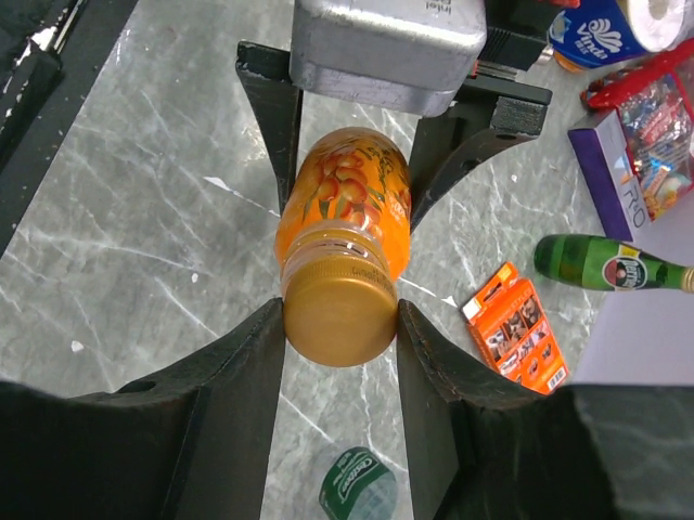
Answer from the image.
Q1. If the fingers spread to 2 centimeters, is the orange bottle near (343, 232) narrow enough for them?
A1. no

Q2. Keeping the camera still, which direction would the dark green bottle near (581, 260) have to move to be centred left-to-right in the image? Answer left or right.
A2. left

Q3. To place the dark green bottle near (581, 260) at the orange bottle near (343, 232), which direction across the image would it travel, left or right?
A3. left

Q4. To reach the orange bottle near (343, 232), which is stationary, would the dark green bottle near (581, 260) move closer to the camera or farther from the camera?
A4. closer

